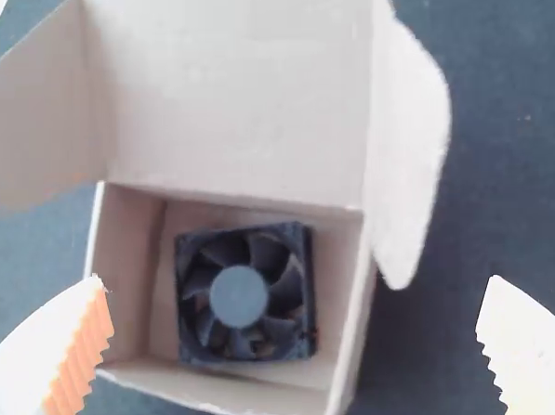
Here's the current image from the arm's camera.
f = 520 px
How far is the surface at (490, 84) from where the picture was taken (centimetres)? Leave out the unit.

34.0

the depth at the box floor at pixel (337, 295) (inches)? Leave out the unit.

13.7

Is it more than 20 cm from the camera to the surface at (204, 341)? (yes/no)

yes

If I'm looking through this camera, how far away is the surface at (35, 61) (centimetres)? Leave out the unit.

23.1

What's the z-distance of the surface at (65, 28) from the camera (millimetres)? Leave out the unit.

244

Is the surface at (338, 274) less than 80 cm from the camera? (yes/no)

yes

